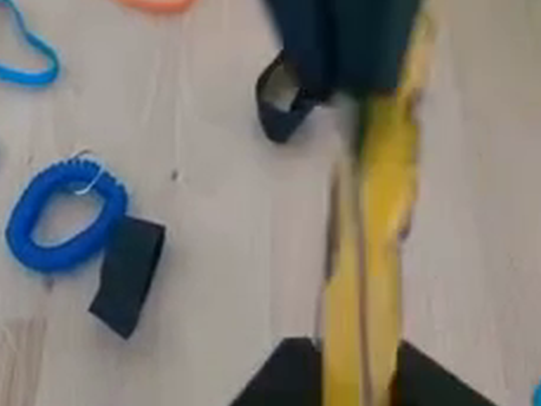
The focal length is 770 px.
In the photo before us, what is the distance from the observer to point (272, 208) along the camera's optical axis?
34.9 centimetres

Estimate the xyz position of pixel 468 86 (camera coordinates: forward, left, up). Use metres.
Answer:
(0.387, -0.100, 0.058)

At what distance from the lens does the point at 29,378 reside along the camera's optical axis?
0.306 m

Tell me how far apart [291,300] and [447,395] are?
241 mm

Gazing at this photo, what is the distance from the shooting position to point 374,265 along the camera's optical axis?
91mm

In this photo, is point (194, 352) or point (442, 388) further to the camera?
point (194, 352)

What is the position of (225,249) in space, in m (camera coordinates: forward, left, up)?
(0.338, 0.019, -0.021)

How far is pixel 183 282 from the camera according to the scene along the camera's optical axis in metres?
0.330

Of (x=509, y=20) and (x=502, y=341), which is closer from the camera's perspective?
(x=502, y=341)

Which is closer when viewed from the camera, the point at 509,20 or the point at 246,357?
the point at 246,357

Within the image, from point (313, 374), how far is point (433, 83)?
0.317 m

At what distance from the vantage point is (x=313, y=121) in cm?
37.5

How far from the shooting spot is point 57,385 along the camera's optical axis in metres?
0.305

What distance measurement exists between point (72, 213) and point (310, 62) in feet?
0.919

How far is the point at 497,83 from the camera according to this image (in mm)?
387

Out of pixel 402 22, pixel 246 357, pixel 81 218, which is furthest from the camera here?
pixel 81 218

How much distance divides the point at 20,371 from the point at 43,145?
0.114 metres

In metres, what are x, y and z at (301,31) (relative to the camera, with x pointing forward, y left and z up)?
(0.085, -0.003, 0.019)

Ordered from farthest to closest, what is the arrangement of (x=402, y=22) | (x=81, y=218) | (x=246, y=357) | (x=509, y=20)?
(x=509, y=20) > (x=81, y=218) > (x=246, y=357) > (x=402, y=22)

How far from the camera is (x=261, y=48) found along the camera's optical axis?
401 millimetres

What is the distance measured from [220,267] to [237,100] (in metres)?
0.093

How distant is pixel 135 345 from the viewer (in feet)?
1.031

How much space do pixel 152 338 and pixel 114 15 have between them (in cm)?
18.7
